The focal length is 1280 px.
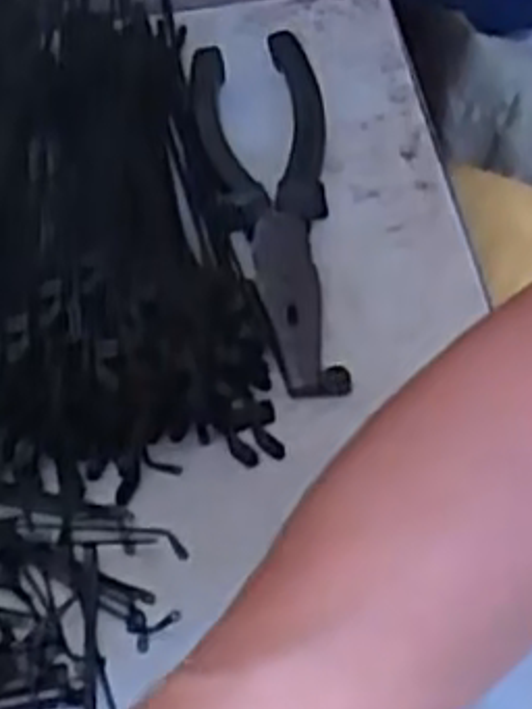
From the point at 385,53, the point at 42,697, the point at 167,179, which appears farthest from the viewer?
the point at 385,53

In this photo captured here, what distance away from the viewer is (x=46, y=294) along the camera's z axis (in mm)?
441

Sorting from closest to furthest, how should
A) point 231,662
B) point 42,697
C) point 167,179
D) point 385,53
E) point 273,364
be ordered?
point 231,662 → point 42,697 → point 273,364 → point 167,179 → point 385,53

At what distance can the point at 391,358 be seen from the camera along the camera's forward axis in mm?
438

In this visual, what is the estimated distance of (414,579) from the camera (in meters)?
0.299

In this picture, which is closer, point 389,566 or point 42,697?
point 389,566

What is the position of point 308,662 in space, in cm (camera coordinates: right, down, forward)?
(0.9, 6.4, 28.1)

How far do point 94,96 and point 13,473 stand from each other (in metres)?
0.186

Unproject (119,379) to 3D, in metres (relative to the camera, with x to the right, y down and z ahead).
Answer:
(-0.047, 0.007, 0.416)

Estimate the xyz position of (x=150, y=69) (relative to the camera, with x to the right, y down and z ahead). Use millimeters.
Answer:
(-51, -125, 555)

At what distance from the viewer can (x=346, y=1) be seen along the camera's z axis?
22.67 inches

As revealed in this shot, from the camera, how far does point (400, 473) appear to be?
0.314 meters

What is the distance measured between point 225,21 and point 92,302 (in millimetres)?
203

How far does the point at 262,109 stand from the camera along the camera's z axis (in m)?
0.521

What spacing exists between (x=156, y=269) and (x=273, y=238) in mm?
45

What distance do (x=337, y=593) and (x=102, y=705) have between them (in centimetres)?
11.1

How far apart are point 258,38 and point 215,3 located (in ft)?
0.126

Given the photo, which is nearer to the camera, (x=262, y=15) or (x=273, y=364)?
(x=273, y=364)

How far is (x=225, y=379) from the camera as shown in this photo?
16.70 inches

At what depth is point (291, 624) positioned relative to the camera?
28.8cm

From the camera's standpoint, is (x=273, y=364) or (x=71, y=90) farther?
(x=71, y=90)

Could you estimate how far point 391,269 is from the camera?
463mm

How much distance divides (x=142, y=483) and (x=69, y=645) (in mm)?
55
